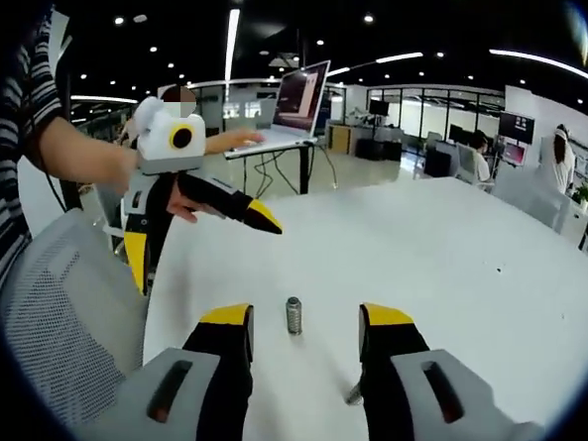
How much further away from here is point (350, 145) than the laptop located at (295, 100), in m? 4.286
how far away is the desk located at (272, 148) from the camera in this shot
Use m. 0.537
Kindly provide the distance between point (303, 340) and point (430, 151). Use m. 5.097
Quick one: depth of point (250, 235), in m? 0.414
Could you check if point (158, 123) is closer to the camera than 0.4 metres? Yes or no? yes
